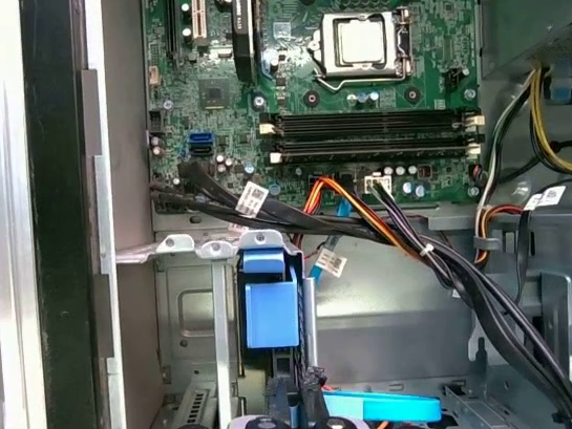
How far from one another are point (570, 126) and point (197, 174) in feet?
0.951

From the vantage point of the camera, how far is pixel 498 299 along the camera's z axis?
0.240 meters

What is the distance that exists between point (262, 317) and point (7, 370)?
0.264 metres

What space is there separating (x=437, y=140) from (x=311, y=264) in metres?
0.132

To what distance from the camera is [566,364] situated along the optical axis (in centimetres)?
24.4

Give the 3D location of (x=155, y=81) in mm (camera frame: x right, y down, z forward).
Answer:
(-94, -96, 298)

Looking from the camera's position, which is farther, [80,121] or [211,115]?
[211,115]

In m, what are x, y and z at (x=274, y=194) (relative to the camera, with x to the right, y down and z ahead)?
(-0.009, -0.014, 0.299)

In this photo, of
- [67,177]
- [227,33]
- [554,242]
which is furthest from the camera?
[227,33]

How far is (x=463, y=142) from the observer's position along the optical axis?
11.90 inches

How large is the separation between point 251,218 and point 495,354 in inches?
7.21

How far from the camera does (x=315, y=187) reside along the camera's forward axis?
27.6cm

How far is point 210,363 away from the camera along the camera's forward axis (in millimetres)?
314

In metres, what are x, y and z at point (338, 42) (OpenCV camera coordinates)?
(0.038, -0.125, 0.307)

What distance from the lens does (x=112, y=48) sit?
0.236 m

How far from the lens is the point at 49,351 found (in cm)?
14.3

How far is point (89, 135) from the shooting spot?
0.492 feet

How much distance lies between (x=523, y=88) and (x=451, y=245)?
12.5 cm

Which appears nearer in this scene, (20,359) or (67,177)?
(67,177)

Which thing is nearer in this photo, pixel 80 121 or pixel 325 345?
pixel 80 121

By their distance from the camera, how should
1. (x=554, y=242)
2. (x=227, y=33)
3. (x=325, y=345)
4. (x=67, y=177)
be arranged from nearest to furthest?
(x=67, y=177)
(x=554, y=242)
(x=227, y=33)
(x=325, y=345)

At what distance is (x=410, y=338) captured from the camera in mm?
330

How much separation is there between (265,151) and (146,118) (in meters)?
0.090
